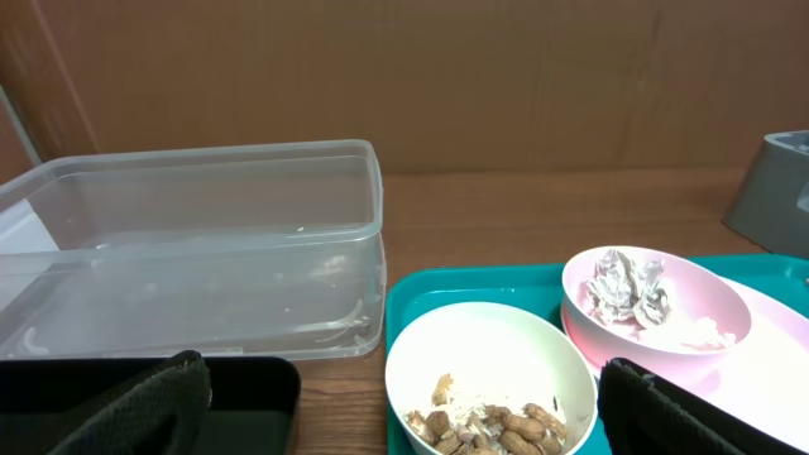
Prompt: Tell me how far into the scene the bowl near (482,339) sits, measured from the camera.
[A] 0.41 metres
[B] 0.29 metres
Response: B

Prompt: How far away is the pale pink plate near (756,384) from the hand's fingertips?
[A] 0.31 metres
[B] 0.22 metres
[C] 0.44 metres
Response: A

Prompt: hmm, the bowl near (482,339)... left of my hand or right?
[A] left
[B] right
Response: B

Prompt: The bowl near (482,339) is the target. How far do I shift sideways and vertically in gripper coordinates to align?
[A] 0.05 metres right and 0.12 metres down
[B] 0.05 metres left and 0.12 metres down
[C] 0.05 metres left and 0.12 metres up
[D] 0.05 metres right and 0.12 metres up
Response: A

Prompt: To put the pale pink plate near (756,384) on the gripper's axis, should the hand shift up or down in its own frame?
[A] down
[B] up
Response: A

